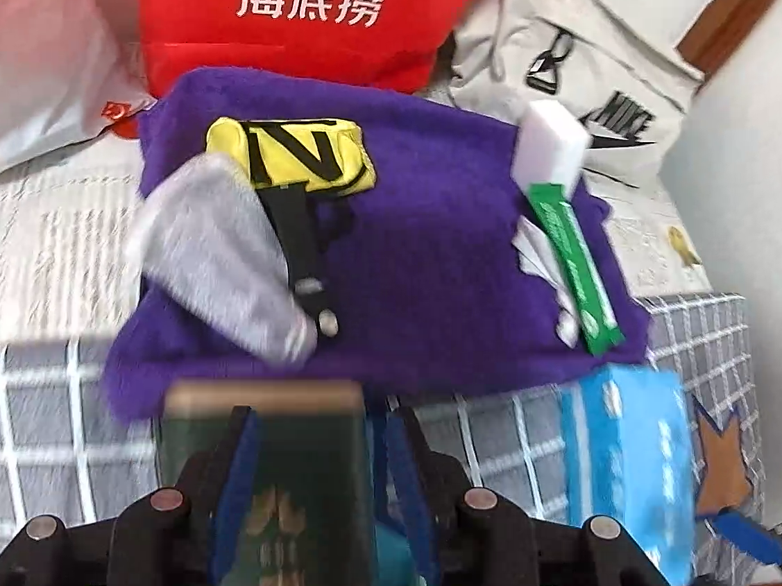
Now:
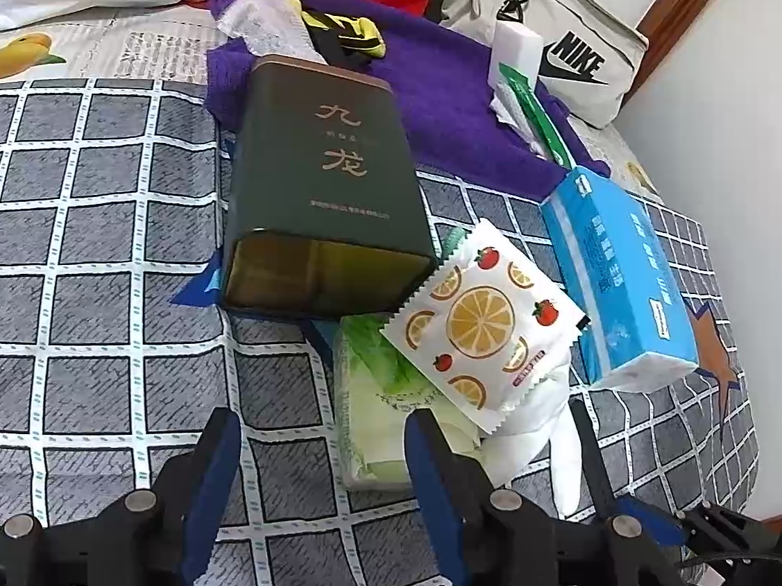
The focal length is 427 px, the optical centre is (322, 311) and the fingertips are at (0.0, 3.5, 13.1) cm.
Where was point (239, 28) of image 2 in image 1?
[152, 259]
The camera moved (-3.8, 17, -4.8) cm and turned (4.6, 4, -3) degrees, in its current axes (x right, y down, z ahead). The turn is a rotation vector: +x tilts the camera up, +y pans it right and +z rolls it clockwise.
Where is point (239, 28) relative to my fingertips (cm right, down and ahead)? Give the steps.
In image 1: (152, 259)
Lens distortion: too large to triangulate
Depth ≈ 22.8 cm
Right of the camera ≈ -5.3 cm
Down from the camera ≈ -18.3 cm
From the fingertips = (right, down, depth) − fingertips = (-5.3, -18.3, 22.8) − (0.0, 3.5, 13.1) = (-5.3, -21.8, 9.7) cm
Would closing now pinch that exact spot? no
